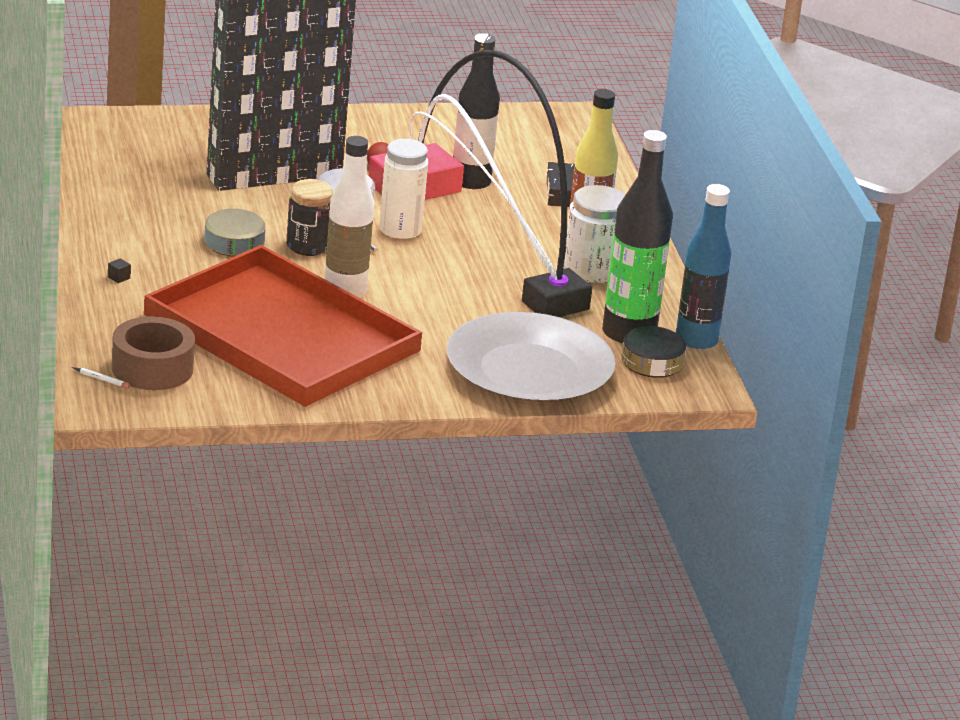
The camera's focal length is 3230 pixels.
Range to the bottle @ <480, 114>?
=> ~4.68 meters.
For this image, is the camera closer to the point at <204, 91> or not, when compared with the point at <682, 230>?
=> No.
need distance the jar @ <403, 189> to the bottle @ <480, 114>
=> ~0.21 meters.
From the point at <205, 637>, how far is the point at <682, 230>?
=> ~0.97 meters.
